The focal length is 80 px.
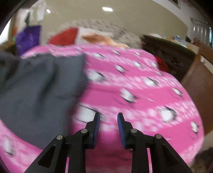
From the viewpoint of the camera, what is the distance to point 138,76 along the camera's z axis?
0.29 metres

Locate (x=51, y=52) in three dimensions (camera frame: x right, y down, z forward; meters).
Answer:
(-0.304, -0.227, 0.329)

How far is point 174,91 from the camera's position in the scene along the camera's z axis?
21.8 cm

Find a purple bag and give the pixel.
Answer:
(27, 38)

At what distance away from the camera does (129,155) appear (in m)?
0.11

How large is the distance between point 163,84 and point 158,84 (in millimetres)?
25

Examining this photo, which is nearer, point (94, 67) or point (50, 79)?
point (50, 79)

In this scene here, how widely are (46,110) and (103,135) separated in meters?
0.12

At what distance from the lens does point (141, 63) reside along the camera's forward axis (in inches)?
14.90

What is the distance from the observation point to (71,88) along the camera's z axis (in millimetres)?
186

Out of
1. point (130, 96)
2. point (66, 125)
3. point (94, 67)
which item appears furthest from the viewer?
point (94, 67)

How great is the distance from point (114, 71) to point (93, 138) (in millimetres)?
261

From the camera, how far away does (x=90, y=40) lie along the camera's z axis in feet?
2.19

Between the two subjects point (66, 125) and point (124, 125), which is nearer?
point (124, 125)

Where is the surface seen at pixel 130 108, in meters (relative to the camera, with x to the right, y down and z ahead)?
(0.058, 0.035, 0.199)

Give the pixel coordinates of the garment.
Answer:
[35, 90]

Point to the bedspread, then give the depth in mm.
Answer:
(133,82), 266 mm

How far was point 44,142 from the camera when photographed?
89mm

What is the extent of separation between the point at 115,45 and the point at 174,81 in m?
0.57

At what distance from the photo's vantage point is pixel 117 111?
0.619 feet
